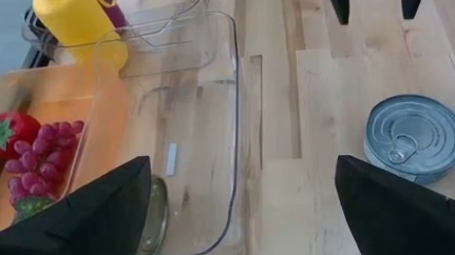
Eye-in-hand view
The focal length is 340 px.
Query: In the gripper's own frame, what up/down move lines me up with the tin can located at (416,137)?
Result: down by 80 mm
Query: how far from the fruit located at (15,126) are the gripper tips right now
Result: 411 mm
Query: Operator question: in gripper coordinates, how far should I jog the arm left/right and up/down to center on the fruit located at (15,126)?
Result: left by 261 mm / down by 113 mm
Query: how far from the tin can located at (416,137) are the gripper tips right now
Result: 279 mm
